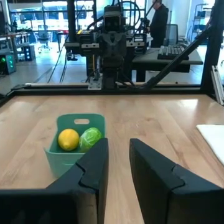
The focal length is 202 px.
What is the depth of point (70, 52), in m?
1.22
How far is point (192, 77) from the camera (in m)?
0.92
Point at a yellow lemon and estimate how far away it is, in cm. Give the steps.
Position in the image: (68, 138)
Edges: (58, 139), (79, 139)
Span in the image = 79 − 58 = 21 px
Physical span ≈ 4.1 cm
Distance = focal length × physical span ÷ span in the image = 202 × 4.1 ÷ 21 = 39.4 cm
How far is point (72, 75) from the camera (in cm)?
365.7
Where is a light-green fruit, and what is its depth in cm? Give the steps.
Position in the image: (91, 138)
Edges: (79, 147), (99, 129)
Span in the image = √((99 − 79)² + (147 − 129)²) = 27 px
Physical span ≈ 5.0 cm
Distance = focal length × physical span ÷ span in the image = 202 × 5.0 ÷ 27 = 37.4 cm
